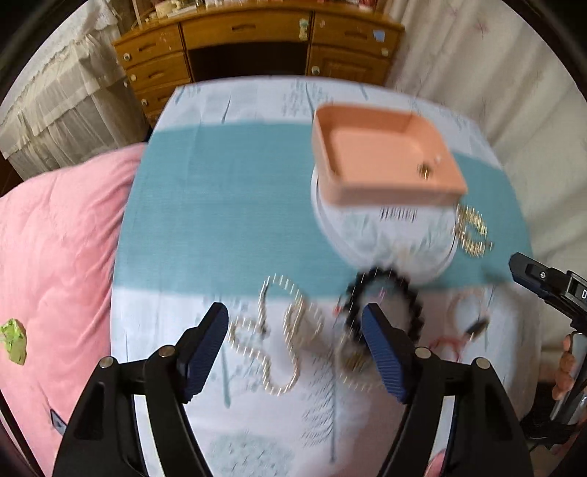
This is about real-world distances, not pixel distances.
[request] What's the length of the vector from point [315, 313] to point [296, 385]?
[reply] That's roughly 7.1 cm.
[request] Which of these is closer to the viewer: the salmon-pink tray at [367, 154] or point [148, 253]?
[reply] The nearer one is point [148, 253].
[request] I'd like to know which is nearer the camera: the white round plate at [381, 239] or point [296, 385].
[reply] Point [296, 385], I think.
